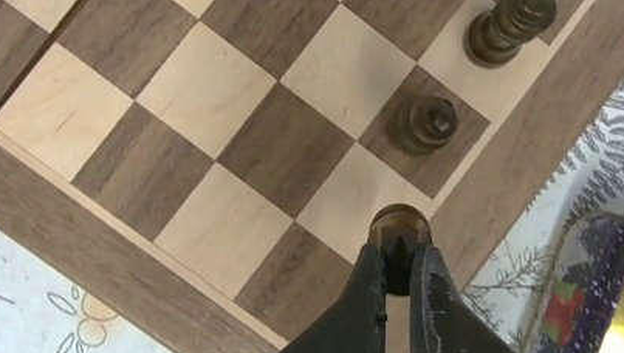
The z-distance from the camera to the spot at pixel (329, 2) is 206 millimeters.
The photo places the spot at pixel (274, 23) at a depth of 207 millimeters.
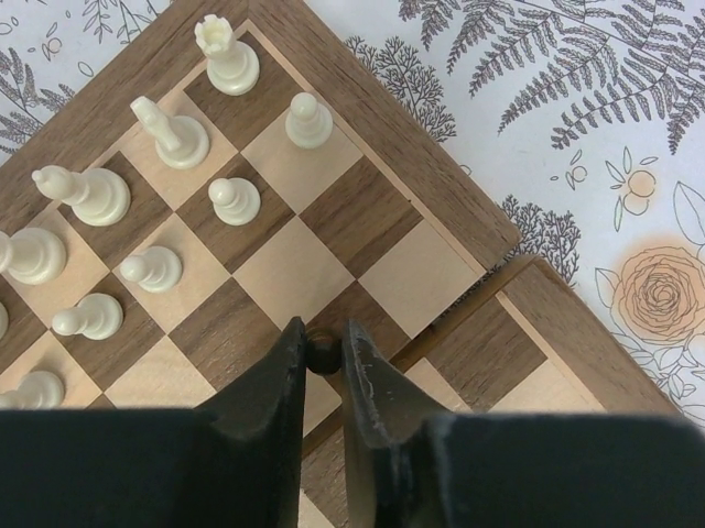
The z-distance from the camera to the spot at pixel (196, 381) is 161 millimeters.
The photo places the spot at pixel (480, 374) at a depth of 161 millimeters.
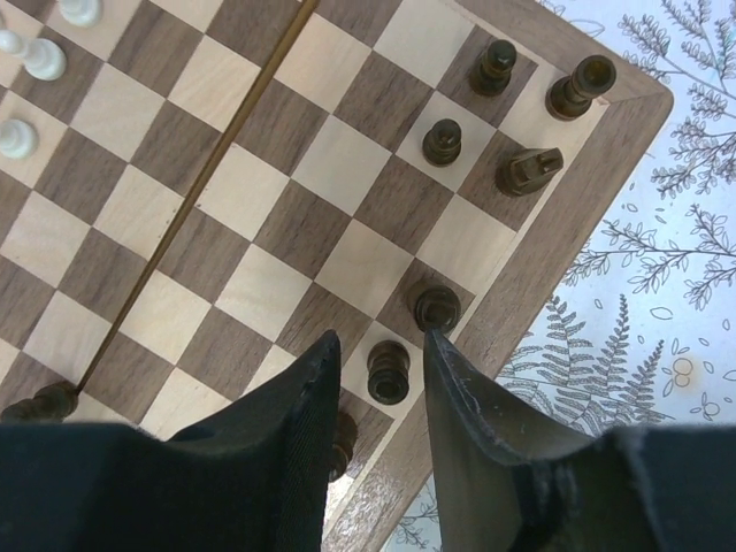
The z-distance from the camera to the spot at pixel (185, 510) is 44 millimeters.
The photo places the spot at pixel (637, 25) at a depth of 220 millimeters.
